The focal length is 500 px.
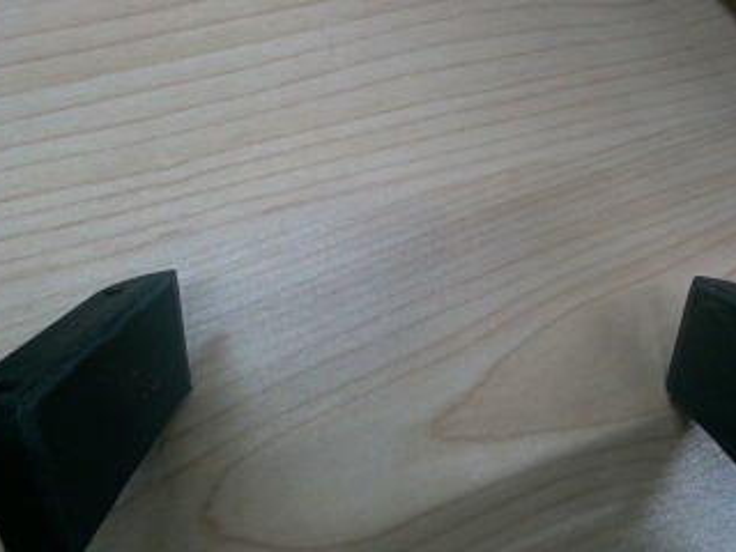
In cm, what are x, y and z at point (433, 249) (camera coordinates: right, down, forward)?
(1.5, -0.6, 11.3)

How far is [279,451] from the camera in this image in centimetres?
9.6

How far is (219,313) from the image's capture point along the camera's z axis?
0.353ft

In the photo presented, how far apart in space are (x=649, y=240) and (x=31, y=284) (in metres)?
0.139

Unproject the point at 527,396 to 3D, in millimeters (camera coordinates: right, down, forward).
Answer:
(32, 24, 100)

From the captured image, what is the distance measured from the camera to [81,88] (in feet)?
0.437

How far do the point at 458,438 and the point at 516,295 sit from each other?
33mm

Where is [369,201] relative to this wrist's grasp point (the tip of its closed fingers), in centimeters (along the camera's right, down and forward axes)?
(-1.2, -2.5, 0.5)

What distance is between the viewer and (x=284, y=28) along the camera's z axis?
141mm

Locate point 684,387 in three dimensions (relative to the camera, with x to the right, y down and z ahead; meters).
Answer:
(0.058, 0.020, 0.089)

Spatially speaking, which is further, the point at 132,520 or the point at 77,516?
the point at 132,520

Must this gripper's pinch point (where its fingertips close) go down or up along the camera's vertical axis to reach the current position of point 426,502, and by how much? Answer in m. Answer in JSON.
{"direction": "down", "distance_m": 0.034}

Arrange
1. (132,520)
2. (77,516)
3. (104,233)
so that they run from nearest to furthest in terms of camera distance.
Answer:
1. (77,516)
2. (132,520)
3. (104,233)

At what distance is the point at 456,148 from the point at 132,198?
0.079 metres

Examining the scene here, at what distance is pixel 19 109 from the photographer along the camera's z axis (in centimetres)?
13.0

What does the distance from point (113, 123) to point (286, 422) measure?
0.290 ft

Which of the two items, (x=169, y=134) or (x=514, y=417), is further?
(x=169, y=134)

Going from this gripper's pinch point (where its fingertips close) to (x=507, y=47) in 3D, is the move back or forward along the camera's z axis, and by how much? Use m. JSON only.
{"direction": "forward", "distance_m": 0.023}

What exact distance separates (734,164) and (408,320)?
3.57 inches

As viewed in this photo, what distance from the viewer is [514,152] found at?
0.123 m

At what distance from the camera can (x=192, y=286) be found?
0.110 m

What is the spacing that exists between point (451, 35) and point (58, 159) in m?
0.107

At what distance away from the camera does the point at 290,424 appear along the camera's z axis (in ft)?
0.323

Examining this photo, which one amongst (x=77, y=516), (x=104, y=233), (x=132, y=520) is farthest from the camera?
(x=104, y=233)

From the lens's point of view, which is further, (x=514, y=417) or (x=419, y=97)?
(x=419, y=97)

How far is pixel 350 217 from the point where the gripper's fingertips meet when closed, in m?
0.027

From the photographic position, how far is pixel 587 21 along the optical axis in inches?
5.47
